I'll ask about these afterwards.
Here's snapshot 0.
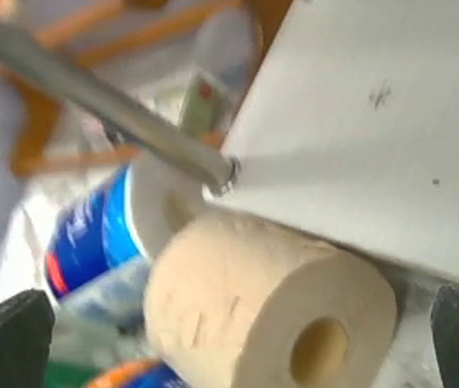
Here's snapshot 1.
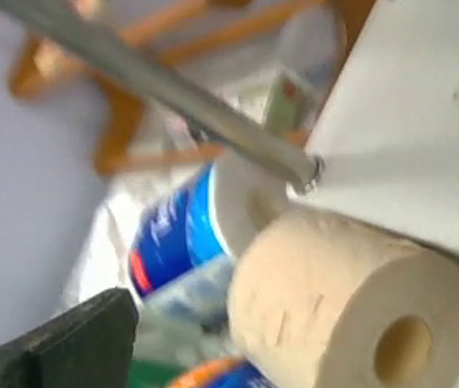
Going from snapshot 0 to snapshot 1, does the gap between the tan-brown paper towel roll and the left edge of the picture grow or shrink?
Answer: Grow.
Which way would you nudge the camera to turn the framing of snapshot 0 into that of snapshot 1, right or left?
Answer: Left.
